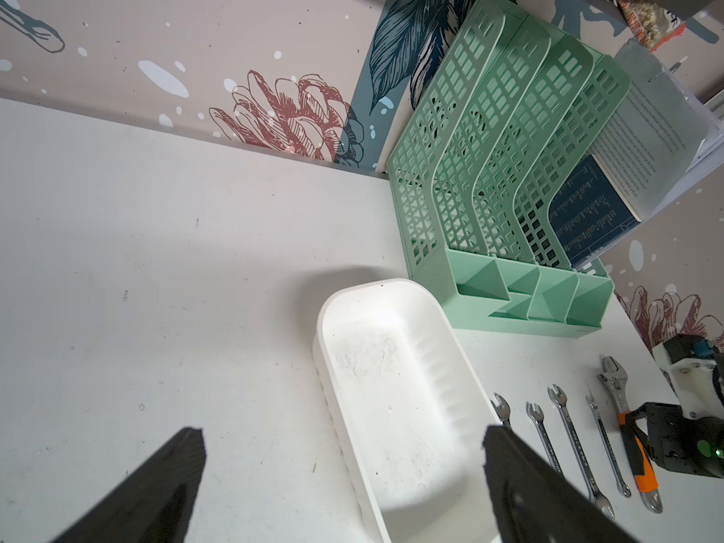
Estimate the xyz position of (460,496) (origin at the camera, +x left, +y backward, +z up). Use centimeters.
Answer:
(-10.6, -34.1, -22.8)

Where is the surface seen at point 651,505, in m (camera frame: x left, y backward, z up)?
(-0.381, -0.432, -0.290)

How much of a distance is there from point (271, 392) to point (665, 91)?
589 millimetres

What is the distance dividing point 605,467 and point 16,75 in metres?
0.949

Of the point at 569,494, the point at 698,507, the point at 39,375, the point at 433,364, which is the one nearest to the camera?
the point at 569,494

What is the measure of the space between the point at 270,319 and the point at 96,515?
30.6cm

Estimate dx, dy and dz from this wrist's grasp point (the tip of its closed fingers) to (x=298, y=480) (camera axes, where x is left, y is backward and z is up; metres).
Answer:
(0.056, -0.195, -0.138)

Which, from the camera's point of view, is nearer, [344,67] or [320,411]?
[320,411]

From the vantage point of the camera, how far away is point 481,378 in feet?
1.422

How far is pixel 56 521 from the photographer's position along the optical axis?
0.716ft

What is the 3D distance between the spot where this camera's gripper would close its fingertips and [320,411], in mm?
255

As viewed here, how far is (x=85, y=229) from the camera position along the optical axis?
327mm

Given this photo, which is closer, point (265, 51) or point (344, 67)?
point (265, 51)

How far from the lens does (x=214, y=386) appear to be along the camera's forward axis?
30.2 centimetres

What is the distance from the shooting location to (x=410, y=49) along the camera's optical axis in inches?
18.57

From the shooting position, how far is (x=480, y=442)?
352 mm

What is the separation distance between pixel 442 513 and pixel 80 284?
43.5 centimetres

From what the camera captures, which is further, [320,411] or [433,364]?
[433,364]

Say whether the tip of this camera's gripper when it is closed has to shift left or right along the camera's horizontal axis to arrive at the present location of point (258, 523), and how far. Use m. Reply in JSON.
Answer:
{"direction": "left", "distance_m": 0.086}

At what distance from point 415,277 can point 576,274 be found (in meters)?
0.253

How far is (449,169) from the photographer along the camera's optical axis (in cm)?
54.9

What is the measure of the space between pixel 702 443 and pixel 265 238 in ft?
1.788

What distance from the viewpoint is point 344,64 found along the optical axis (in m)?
0.469

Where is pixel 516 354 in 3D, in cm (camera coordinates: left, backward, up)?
(-23.6, -48.4, -11.9)

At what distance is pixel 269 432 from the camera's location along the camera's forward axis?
302 millimetres

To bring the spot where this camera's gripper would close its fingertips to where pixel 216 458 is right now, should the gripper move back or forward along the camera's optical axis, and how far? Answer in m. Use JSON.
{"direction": "forward", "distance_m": 0.179}

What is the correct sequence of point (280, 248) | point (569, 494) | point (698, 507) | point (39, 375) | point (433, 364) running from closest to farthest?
1. point (569, 494)
2. point (39, 375)
3. point (433, 364)
4. point (280, 248)
5. point (698, 507)
